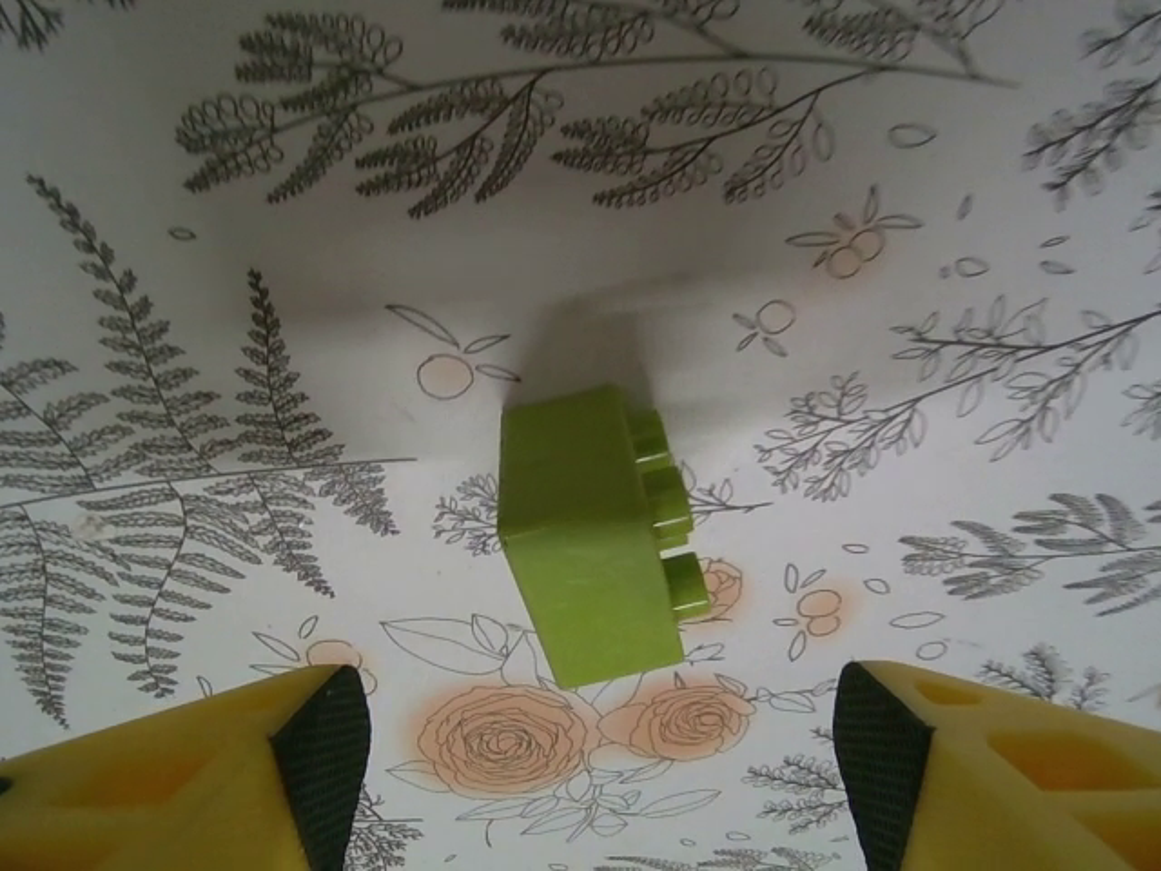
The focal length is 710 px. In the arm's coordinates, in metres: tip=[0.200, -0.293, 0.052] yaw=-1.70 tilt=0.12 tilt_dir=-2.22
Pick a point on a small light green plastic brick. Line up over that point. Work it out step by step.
Small light green plastic brick: pixel (583, 536)
Spot straight below the gripper: (594, 656)
Offset right in the image ≈ -0.001 m
Offset up in the image ≈ 0.022 m
Image right, in the arm's axes = (cos(yaw), sin(yaw)) = (cos(-1.70), sin(-1.70)) = (-0.129, -0.992)
Image up, in the arm's axes = (-sin(yaw), cos(yaw)) = (0.992, -0.129)
Move = offset right * image right + offset up * image up = -0.001 * (-0.129, -0.992) + 0.022 * (0.992, -0.129) = (0.022, -0.002) m
Goal = tip + move = (0.200, -0.293) + (0.022, -0.002) = (0.222, -0.295) m
Length of the move = sqrt(0.022^2 + (-0.002)^2) = 0.022 m
Already lined up (within 0.02 m)? 0.022 >= 0.02, so no
